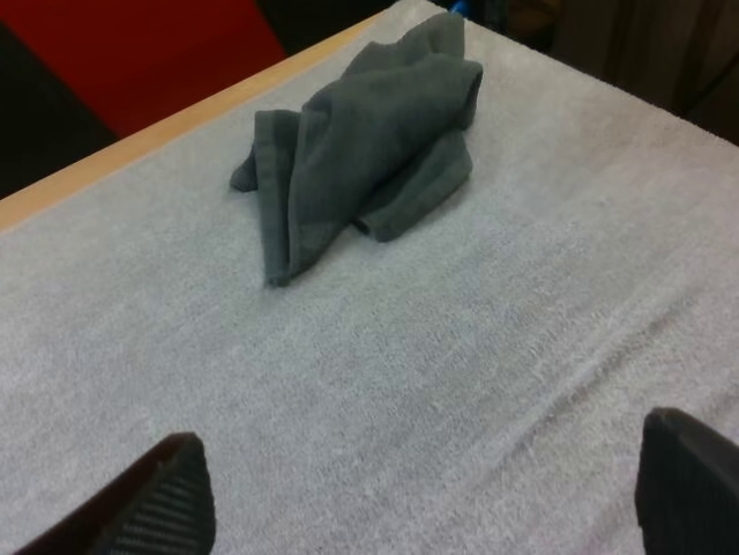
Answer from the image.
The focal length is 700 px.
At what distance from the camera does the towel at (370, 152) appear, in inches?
About 22.7 inches.

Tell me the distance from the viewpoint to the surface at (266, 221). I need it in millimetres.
About 566 millimetres from the camera.

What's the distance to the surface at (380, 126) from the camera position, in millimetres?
I'd estimate 582 millimetres.

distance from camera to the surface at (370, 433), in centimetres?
Its depth is about 45.7 centimetres.

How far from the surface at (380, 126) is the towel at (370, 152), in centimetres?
2.4 centimetres or so.

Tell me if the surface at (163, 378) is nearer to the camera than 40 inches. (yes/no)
Yes

